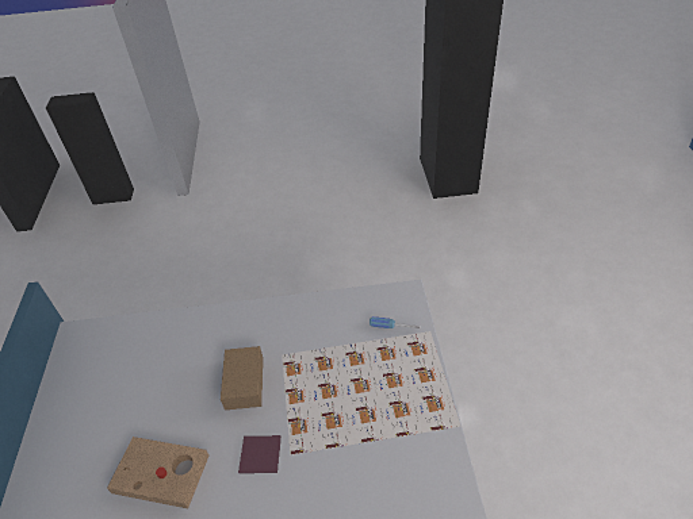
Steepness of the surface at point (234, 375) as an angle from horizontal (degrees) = 0
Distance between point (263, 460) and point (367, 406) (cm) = 20.3
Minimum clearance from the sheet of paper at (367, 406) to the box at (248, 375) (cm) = 3.7
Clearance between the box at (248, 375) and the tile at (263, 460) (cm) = 5.7
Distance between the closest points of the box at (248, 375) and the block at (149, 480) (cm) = 8.6
